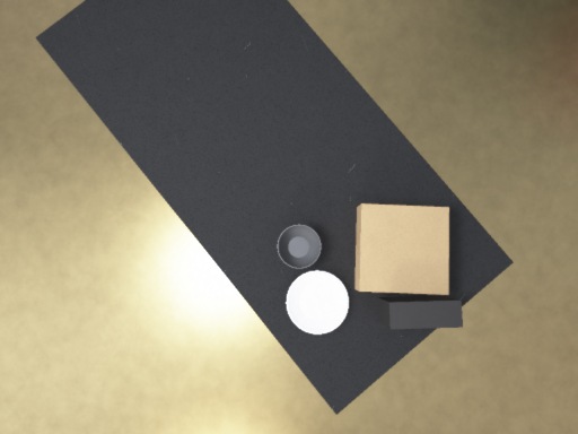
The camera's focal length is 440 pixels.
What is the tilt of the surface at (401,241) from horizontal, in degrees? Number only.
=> 0
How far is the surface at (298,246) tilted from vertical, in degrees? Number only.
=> 90
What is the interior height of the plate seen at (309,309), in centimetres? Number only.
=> 1.6
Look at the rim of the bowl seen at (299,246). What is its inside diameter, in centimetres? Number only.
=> 9.5
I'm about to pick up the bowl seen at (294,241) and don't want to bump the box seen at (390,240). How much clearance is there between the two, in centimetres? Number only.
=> 8.6
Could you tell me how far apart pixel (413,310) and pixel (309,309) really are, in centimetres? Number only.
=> 23.9
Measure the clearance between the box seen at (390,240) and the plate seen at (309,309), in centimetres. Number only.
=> 2.2
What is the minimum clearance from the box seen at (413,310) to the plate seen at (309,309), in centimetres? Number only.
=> 7.1
